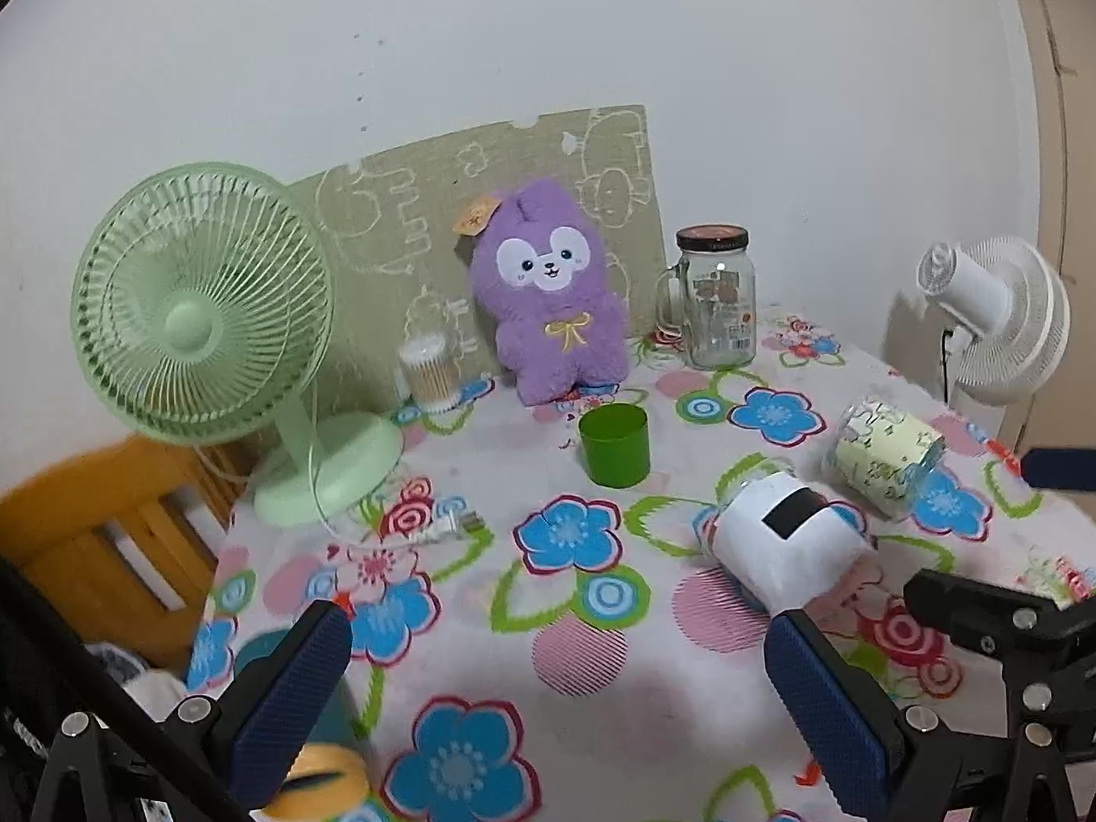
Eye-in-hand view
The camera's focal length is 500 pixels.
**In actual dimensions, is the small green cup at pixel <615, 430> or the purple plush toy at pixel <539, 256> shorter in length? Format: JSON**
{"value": "small green cup"}

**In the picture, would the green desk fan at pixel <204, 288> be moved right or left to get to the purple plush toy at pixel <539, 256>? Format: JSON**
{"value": "right"}

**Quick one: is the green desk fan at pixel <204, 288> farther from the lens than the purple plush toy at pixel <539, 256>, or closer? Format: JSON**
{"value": "closer"}

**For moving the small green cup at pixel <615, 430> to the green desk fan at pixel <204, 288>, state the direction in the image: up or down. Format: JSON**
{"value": "up"}

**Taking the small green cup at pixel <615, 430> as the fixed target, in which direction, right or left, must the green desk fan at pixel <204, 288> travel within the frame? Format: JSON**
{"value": "right"}

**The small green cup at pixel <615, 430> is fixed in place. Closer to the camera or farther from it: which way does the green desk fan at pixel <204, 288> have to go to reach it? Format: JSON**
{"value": "farther"}

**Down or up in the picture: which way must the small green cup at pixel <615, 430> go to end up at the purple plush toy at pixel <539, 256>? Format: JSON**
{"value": "up"}

